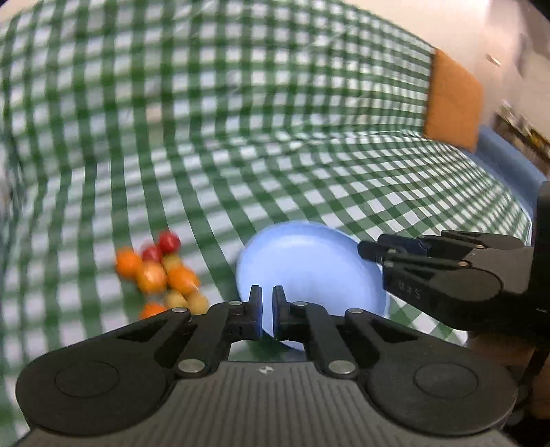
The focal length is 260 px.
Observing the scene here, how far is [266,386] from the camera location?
0.053 metres

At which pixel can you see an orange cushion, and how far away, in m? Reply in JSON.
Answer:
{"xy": [453, 100], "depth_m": 0.830}

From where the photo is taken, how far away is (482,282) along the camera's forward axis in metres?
0.111

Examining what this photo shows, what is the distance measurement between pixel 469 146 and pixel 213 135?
1.292 meters

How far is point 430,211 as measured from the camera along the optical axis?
518 millimetres

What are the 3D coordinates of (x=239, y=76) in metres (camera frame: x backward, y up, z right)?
(-0.516, 0.355, -0.067)

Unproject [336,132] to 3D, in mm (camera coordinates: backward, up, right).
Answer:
(-719, 295, 207)

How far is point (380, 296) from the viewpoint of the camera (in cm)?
31.3

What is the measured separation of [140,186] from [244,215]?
207 mm

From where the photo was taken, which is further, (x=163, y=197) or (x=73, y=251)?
(x=163, y=197)

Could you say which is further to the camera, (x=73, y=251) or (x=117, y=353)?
(x=73, y=251)

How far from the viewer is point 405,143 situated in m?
0.775

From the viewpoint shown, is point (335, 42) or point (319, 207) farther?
point (335, 42)

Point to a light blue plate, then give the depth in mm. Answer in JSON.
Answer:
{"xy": [309, 261], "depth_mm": 364}

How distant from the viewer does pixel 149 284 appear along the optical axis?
0.280 meters

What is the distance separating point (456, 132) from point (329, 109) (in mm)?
781

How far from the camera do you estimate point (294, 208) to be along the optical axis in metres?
0.444

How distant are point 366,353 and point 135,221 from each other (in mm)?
386

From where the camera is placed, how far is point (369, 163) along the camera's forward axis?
0.624m
